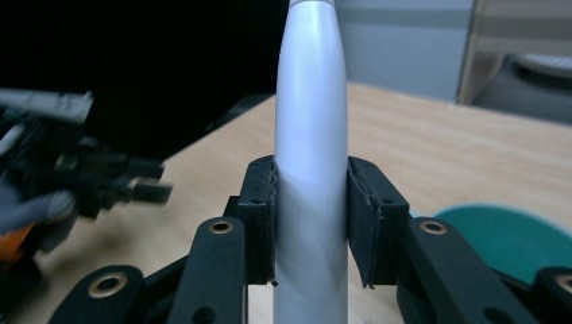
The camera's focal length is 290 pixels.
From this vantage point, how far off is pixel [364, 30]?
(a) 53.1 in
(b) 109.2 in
a

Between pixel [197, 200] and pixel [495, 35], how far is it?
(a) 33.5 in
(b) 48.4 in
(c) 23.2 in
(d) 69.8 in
b

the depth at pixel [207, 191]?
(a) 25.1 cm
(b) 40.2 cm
b

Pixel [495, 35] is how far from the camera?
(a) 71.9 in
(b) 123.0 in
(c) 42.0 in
c

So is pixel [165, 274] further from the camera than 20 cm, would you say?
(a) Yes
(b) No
b

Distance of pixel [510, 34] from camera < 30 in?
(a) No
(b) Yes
a

